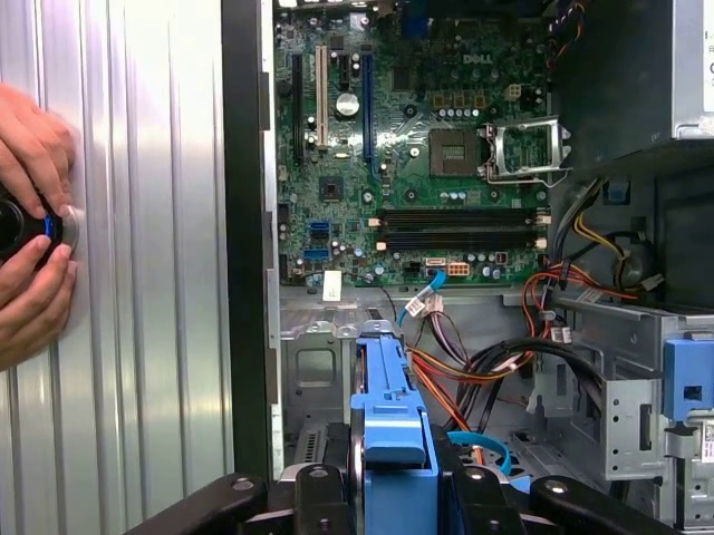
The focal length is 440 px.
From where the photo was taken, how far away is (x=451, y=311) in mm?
412

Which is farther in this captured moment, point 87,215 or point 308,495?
point 87,215

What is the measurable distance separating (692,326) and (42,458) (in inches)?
21.24

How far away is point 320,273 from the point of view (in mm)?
394

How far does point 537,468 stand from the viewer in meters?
0.359

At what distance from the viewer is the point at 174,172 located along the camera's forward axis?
407mm

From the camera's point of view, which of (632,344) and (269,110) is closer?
(269,110)

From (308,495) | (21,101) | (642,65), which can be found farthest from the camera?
(21,101)

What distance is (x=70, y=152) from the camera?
394mm

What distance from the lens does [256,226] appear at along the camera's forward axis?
0.238 m

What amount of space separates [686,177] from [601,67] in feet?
0.426

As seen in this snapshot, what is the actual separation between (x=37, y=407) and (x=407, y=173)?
409mm

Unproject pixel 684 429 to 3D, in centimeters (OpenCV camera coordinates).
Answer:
(19.5, 9.3, 25.9)

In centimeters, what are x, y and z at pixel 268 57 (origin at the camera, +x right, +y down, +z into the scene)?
(-4.9, -11.8, 24.0)

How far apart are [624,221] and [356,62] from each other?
0.942 feet

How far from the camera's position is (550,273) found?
373 mm

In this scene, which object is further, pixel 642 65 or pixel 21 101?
pixel 21 101

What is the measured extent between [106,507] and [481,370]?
37.6 cm

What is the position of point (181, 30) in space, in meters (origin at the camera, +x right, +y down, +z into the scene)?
(-0.161, -0.223, 0.401)

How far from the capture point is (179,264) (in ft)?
1.350

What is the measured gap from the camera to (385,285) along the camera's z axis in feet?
1.313

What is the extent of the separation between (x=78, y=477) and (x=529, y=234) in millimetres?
478

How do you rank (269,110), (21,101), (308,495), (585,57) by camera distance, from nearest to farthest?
(308,495) → (269,110) → (585,57) → (21,101)
